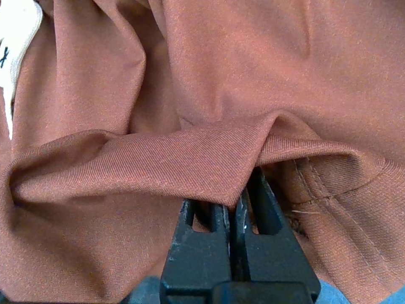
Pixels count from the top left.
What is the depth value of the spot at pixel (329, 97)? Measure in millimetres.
127
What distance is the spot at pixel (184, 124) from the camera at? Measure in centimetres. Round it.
14
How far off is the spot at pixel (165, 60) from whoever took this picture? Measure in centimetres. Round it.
15
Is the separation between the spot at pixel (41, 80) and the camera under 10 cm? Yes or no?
No
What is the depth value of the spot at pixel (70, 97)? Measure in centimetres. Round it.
14
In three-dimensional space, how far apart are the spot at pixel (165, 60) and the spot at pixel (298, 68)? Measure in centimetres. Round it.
7
